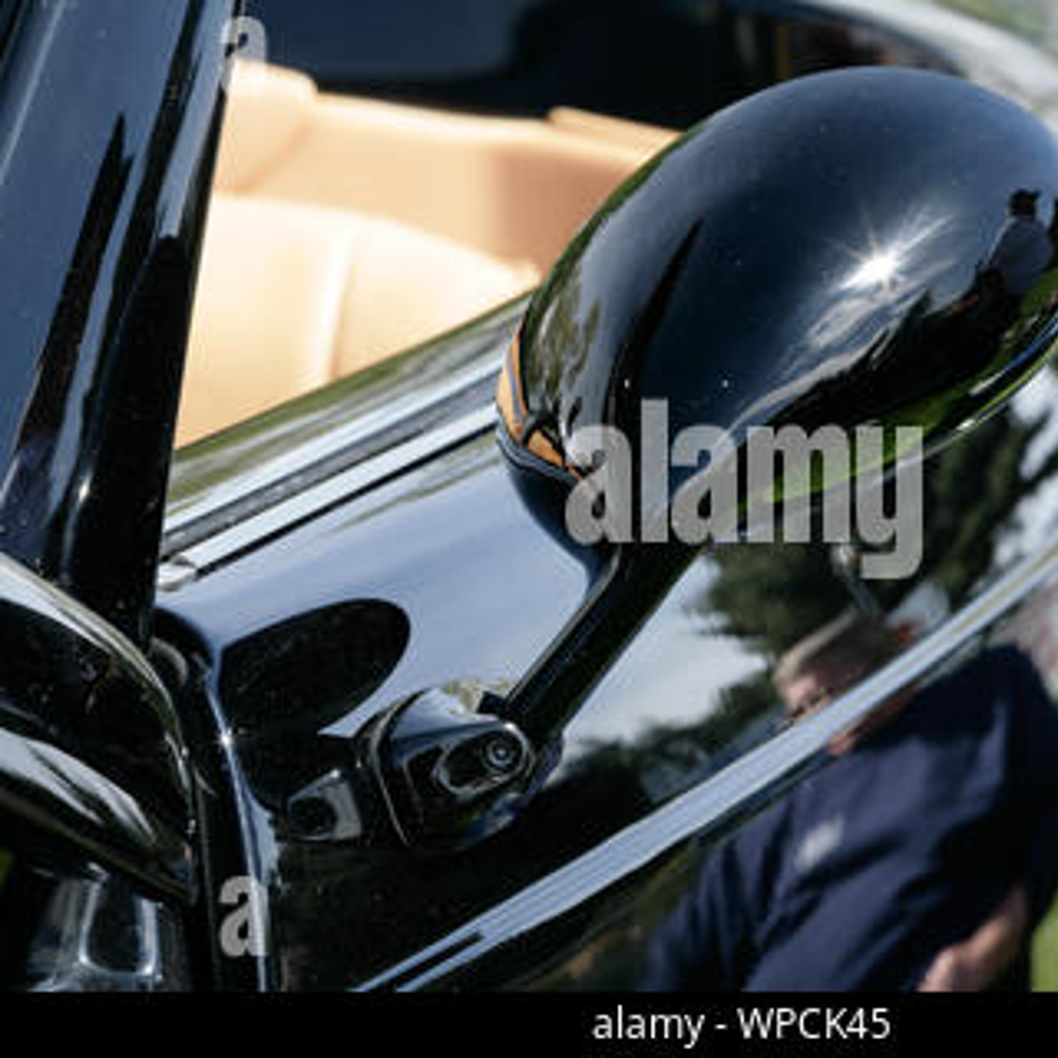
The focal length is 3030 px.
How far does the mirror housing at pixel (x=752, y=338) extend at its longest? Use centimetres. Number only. 24.0
